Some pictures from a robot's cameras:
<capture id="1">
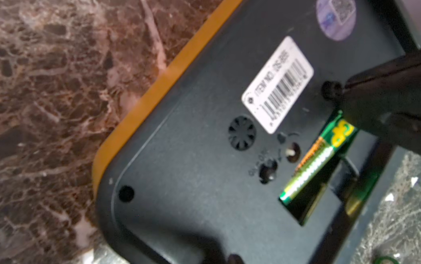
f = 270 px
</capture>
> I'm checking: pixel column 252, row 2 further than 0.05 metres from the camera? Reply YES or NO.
YES
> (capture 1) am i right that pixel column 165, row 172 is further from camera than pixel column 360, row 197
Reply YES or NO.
NO
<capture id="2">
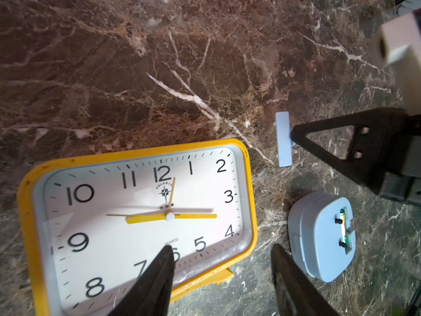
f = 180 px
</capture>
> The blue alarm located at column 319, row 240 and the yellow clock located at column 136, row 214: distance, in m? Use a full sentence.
In the real scene, the blue alarm located at column 319, row 240 and the yellow clock located at column 136, row 214 are separated by 0.20 metres, point to point.
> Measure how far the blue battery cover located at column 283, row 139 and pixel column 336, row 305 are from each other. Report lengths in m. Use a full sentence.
The Euclidean distance from the blue battery cover located at column 283, row 139 to pixel column 336, row 305 measures 0.29 metres.
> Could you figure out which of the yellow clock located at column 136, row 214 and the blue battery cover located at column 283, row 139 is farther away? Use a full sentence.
Between the yellow clock located at column 136, row 214 and the blue battery cover located at column 283, row 139, the greater distance from the camera belongs to the blue battery cover.
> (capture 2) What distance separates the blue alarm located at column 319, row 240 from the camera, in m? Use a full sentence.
The blue alarm located at column 319, row 240 sits 0.20 metres from the camera.
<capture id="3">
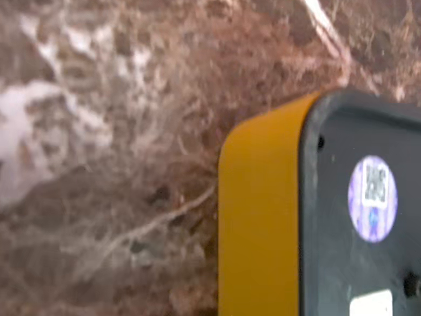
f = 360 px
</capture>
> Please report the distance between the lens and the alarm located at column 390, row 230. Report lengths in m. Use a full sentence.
The distance between the camera and the alarm located at column 390, row 230 comes out to 0.10 metres.
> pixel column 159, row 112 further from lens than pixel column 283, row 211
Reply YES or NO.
YES
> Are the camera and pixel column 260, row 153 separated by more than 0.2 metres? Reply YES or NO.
NO
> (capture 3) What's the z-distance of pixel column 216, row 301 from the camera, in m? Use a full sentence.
The estimated depth of pixel column 216, row 301 from the camera is 0.11 metres.
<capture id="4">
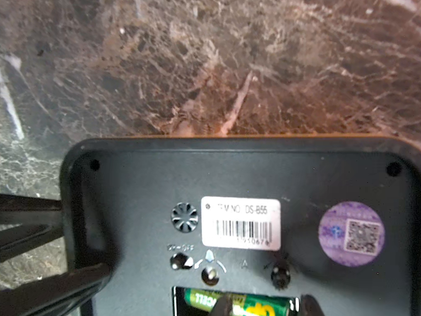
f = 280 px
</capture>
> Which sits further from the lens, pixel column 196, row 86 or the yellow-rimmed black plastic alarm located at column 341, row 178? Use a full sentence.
Of the yellow-rimmed black plastic alarm located at column 341, row 178 and pixel column 196, row 86, the one farther from the camera is pixel column 196, row 86.
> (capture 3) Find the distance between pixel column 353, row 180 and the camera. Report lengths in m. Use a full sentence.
Relative to the camera, pixel column 353, row 180 sits at a depth of 0.10 metres.
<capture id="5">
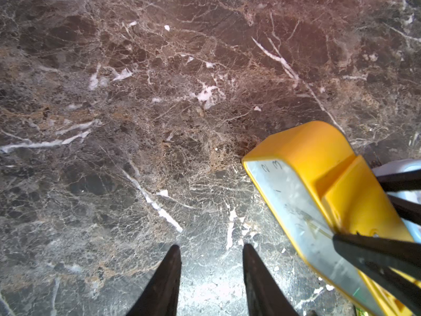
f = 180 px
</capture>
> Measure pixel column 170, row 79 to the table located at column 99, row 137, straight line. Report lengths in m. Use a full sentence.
Going straight from pixel column 170, row 79 to the table located at column 99, row 137 covers 0.09 metres.
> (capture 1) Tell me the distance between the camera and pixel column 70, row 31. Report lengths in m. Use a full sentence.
Pixel column 70, row 31 sits 0.10 metres from the camera.
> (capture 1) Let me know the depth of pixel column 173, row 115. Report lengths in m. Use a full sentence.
The camera is separated from pixel column 173, row 115 by 0.09 metres.
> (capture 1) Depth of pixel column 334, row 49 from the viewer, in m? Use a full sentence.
Seen from the camera, pixel column 334, row 49 lies at a depth of 0.12 metres.
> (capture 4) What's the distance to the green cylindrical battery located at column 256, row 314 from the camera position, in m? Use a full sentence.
The distance between the lens and the green cylindrical battery located at column 256, row 314 is 0.11 metres.
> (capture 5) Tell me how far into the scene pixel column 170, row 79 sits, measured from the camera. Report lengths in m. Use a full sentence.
The distance from the camera to pixel column 170, row 79 is 0.20 metres.
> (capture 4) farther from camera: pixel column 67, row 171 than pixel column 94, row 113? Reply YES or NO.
NO
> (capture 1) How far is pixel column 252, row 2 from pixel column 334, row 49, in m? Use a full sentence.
Between pixel column 252, row 2 and pixel column 334, row 49, the distance is 0.04 metres.
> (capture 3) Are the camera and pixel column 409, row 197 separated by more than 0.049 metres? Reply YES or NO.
YES
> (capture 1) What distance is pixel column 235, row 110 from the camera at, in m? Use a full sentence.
The distance from the camera to pixel column 235, row 110 is 0.10 metres.
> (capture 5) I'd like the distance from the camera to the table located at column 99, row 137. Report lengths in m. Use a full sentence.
The camera sees the table located at column 99, row 137 at a depth of 0.18 metres.
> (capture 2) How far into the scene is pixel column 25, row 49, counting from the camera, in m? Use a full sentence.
From the lens, pixel column 25, row 49 is about 0.13 metres away.
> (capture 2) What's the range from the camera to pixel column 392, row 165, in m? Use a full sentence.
Looking through the camera, pixel column 392, row 165 is about 0.12 metres away.
